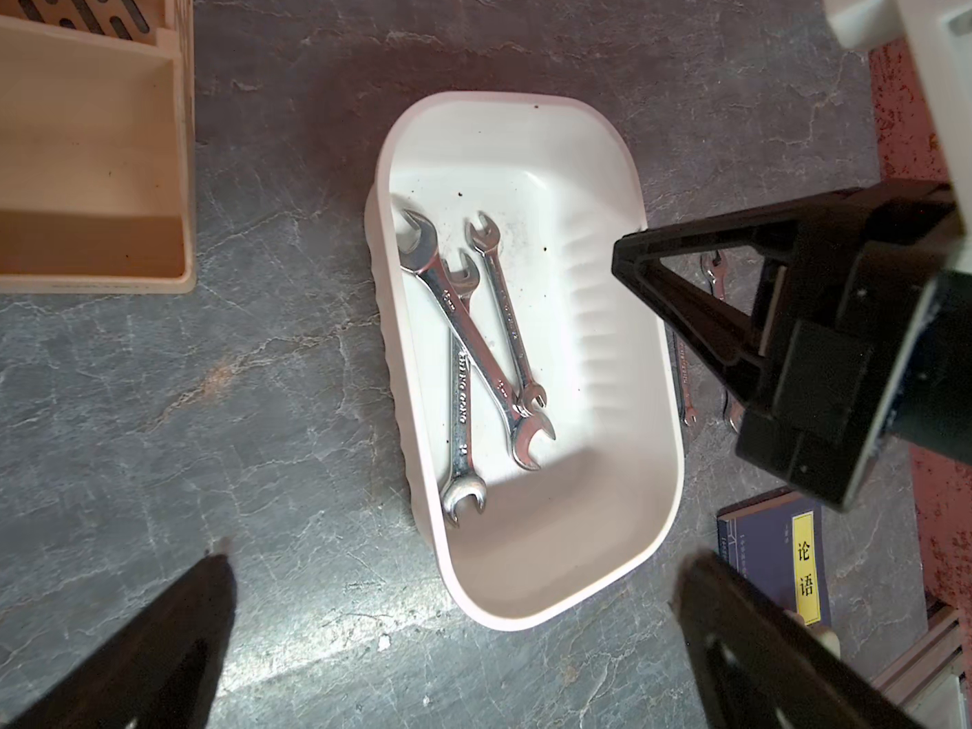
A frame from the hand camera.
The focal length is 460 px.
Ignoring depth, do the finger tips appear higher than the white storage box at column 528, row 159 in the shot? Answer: No.
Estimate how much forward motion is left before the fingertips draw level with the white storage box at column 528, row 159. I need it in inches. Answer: 9.9in.
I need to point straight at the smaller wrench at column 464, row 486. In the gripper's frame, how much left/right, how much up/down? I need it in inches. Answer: Right by 0.2in / down by 4.8in.
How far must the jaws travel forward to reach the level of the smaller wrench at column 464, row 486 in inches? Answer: 5.5in.
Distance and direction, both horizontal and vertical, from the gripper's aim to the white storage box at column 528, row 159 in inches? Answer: Right by 1.8in / up by 1.4in.
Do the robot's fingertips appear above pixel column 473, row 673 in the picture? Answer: Yes.
